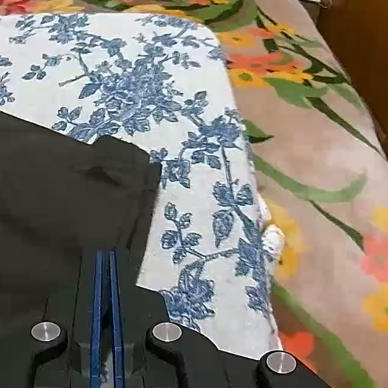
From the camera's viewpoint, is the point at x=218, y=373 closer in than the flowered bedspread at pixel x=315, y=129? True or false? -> true
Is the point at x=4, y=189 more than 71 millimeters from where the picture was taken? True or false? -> true
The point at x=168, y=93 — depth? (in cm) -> The point at x=168, y=93 appears at a camera distance of 26.0 centimeters.
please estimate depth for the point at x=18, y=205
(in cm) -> The estimated depth of the point at x=18, y=205 from the camera is 16.3 centimeters.
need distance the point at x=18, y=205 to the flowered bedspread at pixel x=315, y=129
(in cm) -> Between the point at x=18, y=205 and the flowered bedspread at pixel x=315, y=129, the distance is 60.4 centimeters.
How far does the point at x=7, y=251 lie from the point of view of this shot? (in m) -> The point at x=7, y=251 has a depth from the camera of 0.151 meters.
